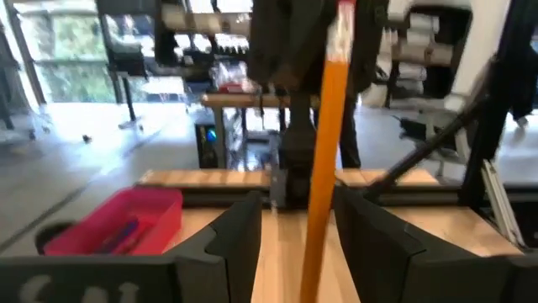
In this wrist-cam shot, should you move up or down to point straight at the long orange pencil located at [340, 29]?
Up.

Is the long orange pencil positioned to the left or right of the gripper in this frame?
Right.

